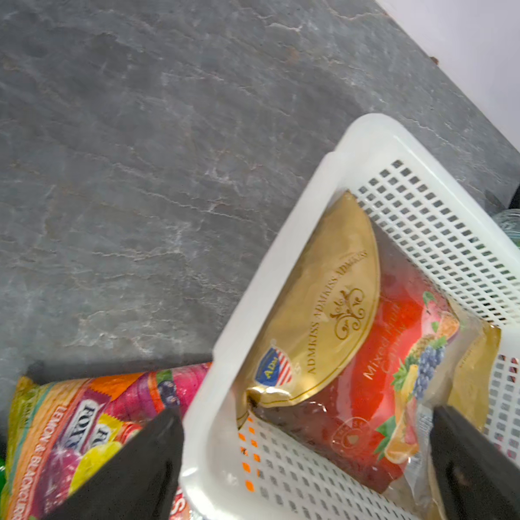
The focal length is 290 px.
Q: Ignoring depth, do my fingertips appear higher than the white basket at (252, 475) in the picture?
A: Yes.
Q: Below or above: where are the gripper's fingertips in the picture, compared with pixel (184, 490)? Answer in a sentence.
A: In the picture, the gripper's fingertips are above pixel (184, 490).
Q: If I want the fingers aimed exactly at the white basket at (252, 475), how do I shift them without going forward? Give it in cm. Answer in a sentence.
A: The move is 3.0cm left and 10.1cm down.
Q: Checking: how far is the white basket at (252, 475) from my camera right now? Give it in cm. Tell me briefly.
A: Around 17.5cm.
